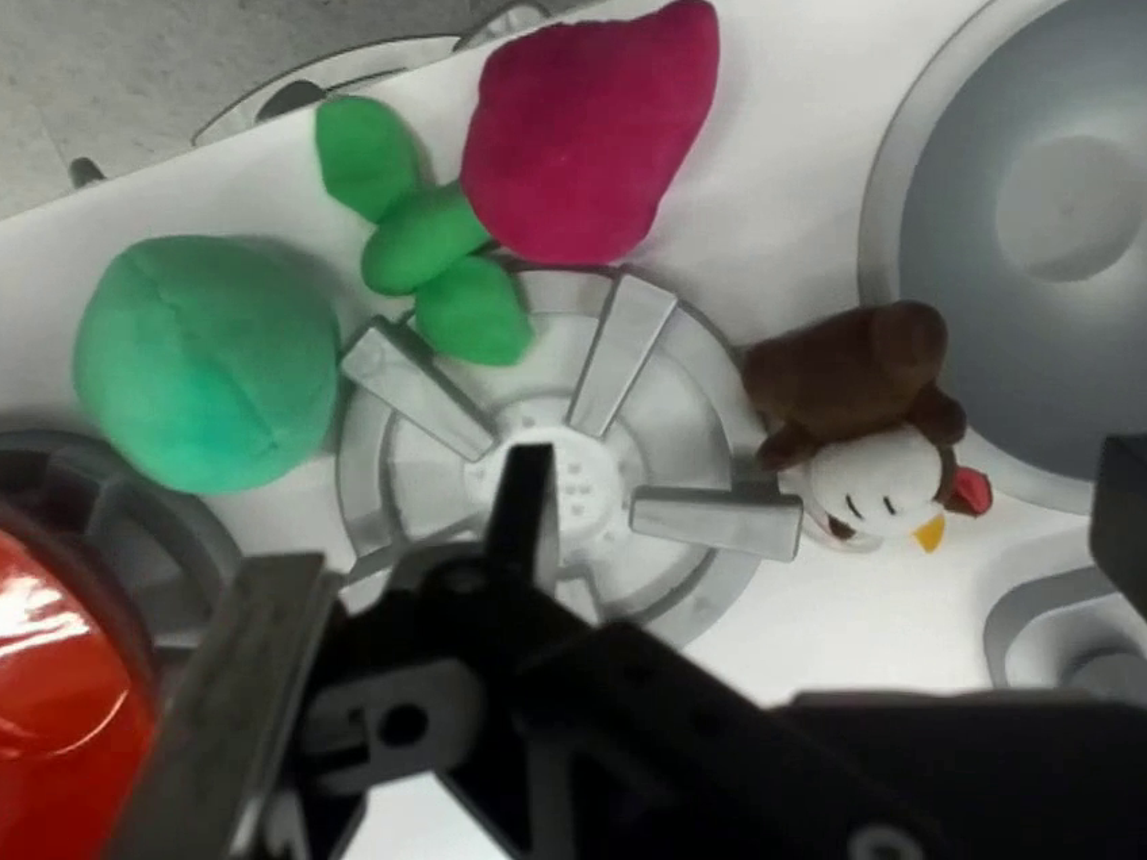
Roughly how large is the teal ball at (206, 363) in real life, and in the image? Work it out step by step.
Physical size ≈ 6.6 cm
Edges: (193, 492), (219, 237)
Size in the image = √((219 - 193)² + (492 - 237)²) = 256 px
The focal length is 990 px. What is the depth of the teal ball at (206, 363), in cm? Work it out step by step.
Distance = focal length · physical size / size in the image = 990 · 6.6 / 256 = 25.5 cm
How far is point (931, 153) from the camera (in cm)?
27.6
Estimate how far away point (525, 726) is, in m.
0.096
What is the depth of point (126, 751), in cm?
30.8
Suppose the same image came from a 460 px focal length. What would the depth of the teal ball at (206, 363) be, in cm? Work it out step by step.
Distance = focal length · physical size / size in the image = 460 · 6.6 / 256 = 11.9 cm
